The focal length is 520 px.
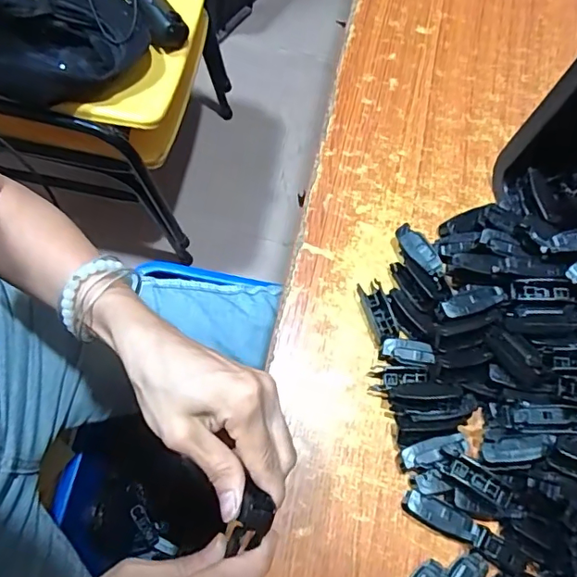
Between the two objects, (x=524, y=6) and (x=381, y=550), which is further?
(x=524, y=6)

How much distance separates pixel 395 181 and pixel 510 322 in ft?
0.501

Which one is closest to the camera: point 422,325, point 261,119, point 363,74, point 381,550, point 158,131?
point 381,550

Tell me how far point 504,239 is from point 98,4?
602mm

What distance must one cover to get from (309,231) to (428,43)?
0.761 ft

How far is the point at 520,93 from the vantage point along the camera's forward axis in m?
0.491

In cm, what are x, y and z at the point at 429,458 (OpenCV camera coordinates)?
(9.5, 11.5, 35.4)

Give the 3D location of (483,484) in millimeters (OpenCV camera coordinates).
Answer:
(127, 128, 342)

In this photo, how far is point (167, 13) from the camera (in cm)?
67.4

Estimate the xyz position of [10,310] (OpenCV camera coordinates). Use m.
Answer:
(-0.251, 0.020, 0.457)

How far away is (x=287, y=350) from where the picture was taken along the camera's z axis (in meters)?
0.387

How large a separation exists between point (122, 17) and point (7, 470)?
57.9 cm

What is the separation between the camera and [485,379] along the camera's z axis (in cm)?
37.0

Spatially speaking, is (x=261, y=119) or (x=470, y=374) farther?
(x=261, y=119)

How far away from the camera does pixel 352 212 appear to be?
430mm

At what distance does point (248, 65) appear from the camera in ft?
3.822

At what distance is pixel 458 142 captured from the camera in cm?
46.3

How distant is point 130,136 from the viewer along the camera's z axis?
0.671 meters

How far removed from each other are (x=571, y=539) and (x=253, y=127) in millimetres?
998

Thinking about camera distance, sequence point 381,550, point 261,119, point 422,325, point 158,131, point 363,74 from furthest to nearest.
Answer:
point 261,119
point 158,131
point 363,74
point 422,325
point 381,550

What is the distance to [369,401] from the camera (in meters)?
0.380

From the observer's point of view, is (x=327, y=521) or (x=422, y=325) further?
(x=422, y=325)

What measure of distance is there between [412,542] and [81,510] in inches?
21.82
